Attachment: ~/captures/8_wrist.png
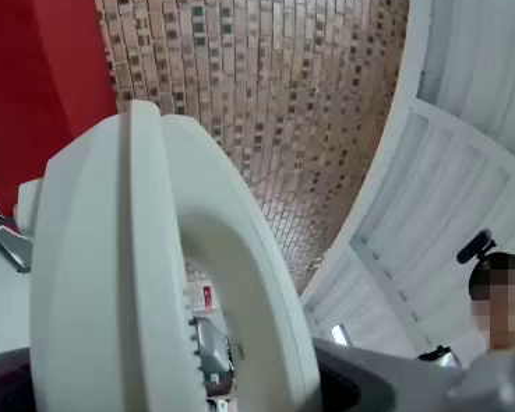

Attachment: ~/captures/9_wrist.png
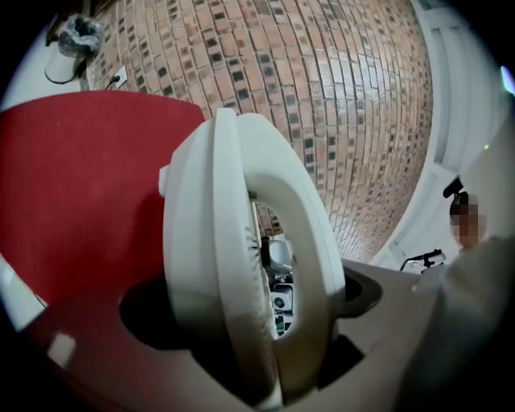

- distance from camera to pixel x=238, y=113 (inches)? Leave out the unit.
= 16.8
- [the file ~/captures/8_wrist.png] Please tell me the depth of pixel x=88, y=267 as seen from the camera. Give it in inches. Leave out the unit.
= 1.8
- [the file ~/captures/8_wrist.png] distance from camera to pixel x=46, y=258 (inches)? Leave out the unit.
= 1.7
